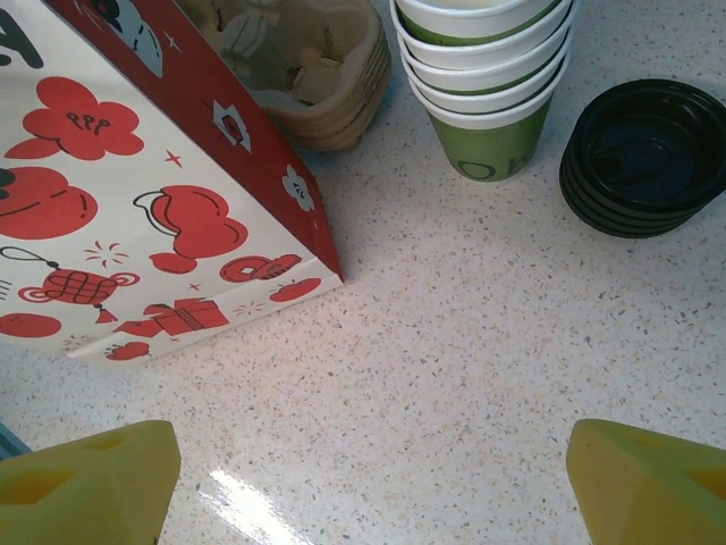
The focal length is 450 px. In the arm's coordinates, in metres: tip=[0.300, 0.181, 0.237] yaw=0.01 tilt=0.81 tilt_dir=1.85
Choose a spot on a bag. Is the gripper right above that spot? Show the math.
Bag: at (170, 182)
Where the gripper would land: (460, 428)
Offset right in the image: about -0.105 m
Offset up in the image: about 0.105 m
Image right, in the arm's axes = (cos(yaw), sin(yaw)) = (cos(0.01), sin(0.01)) = (1.000, 0.010)
Image up, in the arm's axes = (-sin(yaw), cos(yaw)) = (-0.010, 1.000)
Move = offset right * image right + offset up * image up = -0.105 * (1.000, 0.010) + 0.105 * (-0.010, 1.000) = (-0.106, 0.104) m
Target = tip + move = (0.300, 0.181) + (-0.106, 0.104) = (0.194, 0.285) m
Distance to move = sqrt((-0.106)^2 + 0.104^2) = 0.148 m
Lined up (within 0.02 m)? 0.148 >= 0.02, so no
